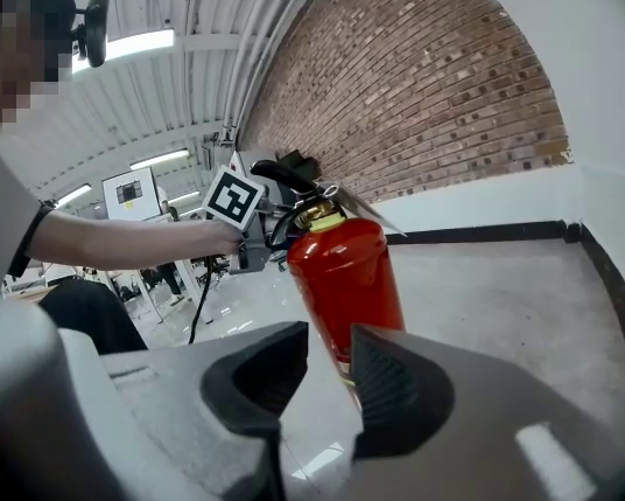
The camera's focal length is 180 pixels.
From where the camera stands, is point (x=252, y=82) or point (x=216, y=312) closer?
Point (x=216, y=312)
Point (x=283, y=289) is how far from the camera?
1.27 m
Depth-wise, point (x=397, y=199) or point (x=288, y=126): which comes first?
Point (x=397, y=199)
Distance of point (x=177, y=161) from the lens?
3.61 m
Please estimate how far point (x=288, y=126) lies from point (x=397, y=199).
1.62 m
Give me the depth of point (x=363, y=82).
0.91 m
What's the 3D distance point (x=216, y=312) to point (x=363, y=82)?
2.03 m
